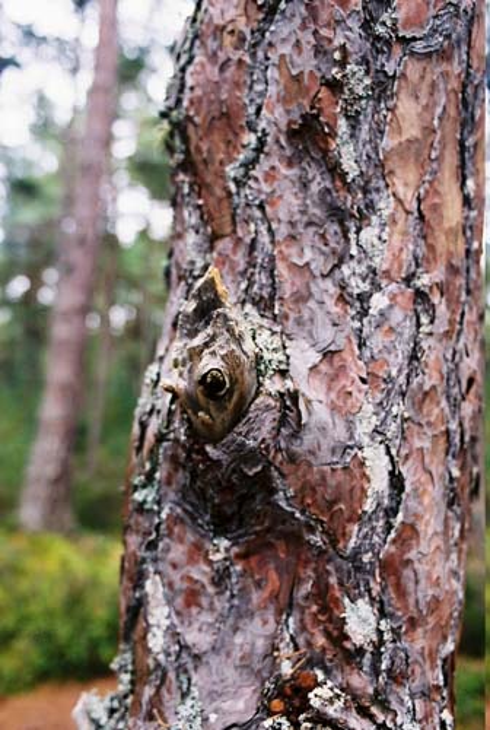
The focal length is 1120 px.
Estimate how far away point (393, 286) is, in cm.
100.9
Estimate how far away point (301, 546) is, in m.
0.998
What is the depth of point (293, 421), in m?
0.992
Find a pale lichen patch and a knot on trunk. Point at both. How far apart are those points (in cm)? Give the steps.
Pale lichen patch: pixel (156, 616), depth ≈ 101.2 cm
Knot on trunk: pixel (213, 359), depth ≈ 97.5 cm
Offset in the image plane ≈ 23.7 cm
Depth offset = 101.2 - 97.5 = 3.7 cm
Straight-line distance = √(offset in the image plane² + depth offset²) = √(23.7² + 3.7²) = 24.0 cm
